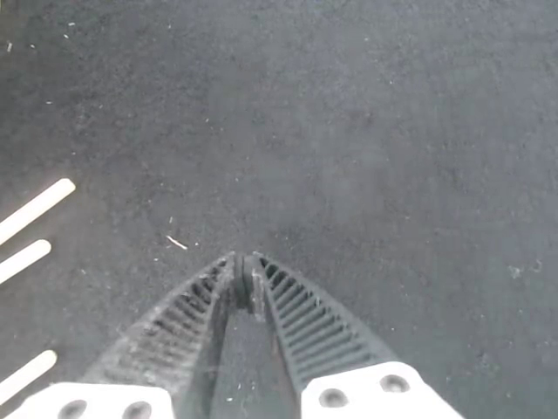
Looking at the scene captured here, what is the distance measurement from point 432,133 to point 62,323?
0.160 meters

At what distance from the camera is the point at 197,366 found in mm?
87

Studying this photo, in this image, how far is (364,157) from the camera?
16.2 cm

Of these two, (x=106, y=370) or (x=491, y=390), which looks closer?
(x=106, y=370)

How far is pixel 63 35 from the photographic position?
0.154 metres

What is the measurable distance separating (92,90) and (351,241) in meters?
0.116

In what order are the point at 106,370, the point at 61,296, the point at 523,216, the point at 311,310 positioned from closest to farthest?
the point at 106,370, the point at 311,310, the point at 61,296, the point at 523,216

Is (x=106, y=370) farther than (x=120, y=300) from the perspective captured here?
No

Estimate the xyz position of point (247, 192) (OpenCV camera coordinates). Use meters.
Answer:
(-0.010, -0.005, 0.153)

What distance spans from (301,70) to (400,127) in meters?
0.048

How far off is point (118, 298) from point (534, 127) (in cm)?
18.6

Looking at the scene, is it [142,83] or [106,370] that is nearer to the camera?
[106,370]

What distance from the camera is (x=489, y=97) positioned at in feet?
0.570

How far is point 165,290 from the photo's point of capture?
0.471 ft

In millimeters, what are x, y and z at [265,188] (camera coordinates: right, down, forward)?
(-3, -6, 154)

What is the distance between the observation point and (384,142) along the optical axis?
164 mm

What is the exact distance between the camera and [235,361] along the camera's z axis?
14.4 cm

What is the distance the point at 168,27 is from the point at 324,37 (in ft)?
0.212

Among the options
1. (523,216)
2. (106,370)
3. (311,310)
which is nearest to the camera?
(106,370)

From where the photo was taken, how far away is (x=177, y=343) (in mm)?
92

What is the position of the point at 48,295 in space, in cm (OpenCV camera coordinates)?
(-7.9, 3.2, 13.8)

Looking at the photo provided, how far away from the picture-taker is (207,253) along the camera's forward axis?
0.484 feet

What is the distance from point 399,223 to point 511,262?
0.050 meters
